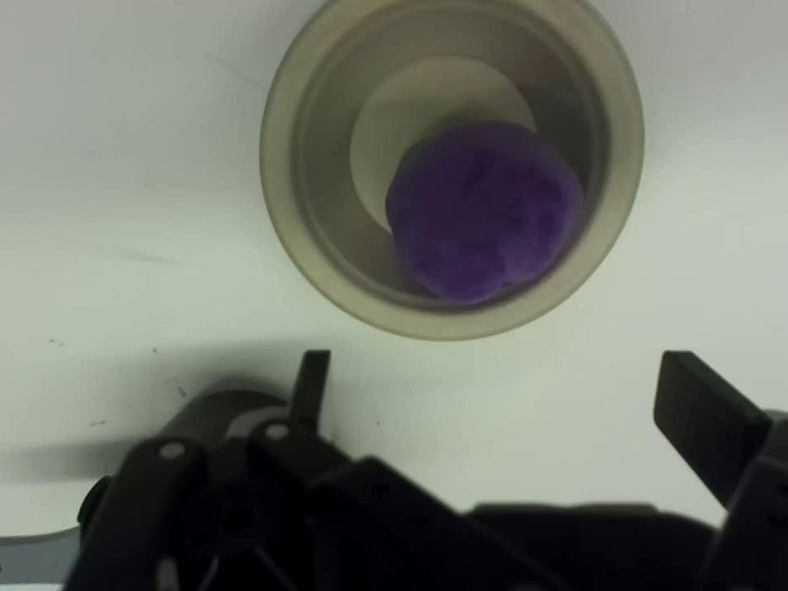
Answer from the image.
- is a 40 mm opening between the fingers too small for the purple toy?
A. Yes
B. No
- A.
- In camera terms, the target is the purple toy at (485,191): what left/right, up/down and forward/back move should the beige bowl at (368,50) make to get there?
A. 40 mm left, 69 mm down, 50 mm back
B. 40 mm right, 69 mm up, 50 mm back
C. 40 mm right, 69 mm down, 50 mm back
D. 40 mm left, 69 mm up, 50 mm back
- C.
